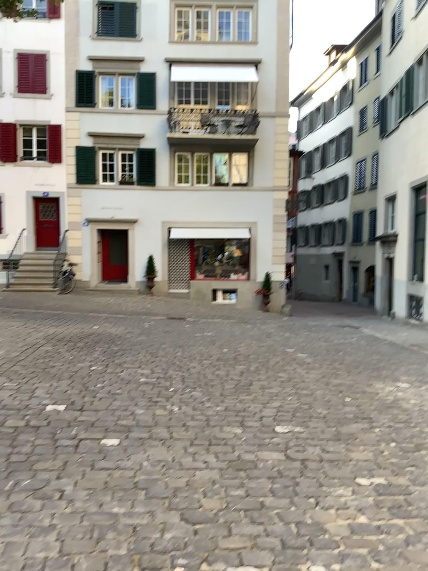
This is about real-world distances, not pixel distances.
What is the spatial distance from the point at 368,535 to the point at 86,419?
2.30 metres

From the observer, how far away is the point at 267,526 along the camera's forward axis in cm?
240

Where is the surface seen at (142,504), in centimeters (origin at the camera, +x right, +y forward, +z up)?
(-37, 252, -119)

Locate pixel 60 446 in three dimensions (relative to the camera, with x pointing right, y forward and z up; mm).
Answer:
(-1040, 3229, -1134)

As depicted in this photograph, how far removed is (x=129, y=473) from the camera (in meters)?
2.88

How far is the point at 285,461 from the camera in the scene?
3.20 m

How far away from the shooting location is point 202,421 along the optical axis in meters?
3.94

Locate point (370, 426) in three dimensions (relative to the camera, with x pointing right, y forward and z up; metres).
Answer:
(1.30, 3.94, -1.22)

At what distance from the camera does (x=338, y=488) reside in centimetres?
284

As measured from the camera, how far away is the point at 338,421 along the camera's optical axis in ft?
13.2

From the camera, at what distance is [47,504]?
245cm

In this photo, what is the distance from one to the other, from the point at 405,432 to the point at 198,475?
72.7 inches

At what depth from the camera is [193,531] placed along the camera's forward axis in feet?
7.63

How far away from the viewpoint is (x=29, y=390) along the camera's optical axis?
174 inches
